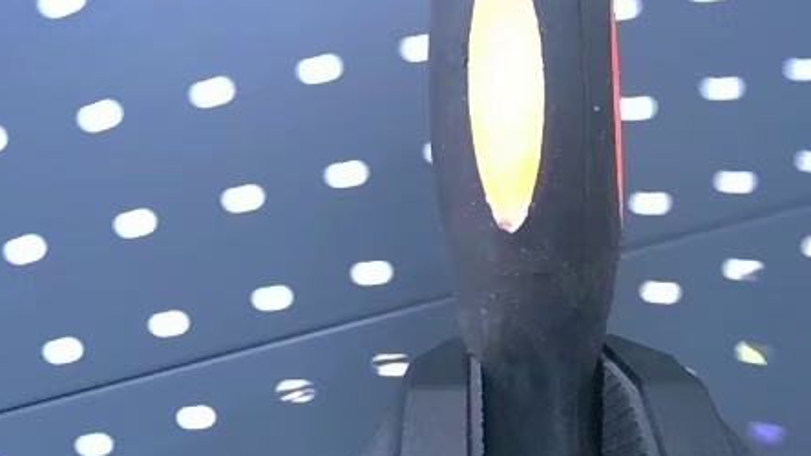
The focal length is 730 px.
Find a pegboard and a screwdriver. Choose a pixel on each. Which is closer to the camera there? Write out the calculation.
Pegboard: at (165, 208), depth ≈ 15.1 cm
Screwdriver: at (525, 124), depth ≈ 8.0 cm
Compare the depths: 8.0 < 15.1
Closer to the camera: screwdriver
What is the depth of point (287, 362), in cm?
16.1
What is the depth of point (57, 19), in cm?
14.0
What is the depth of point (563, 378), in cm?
8.5
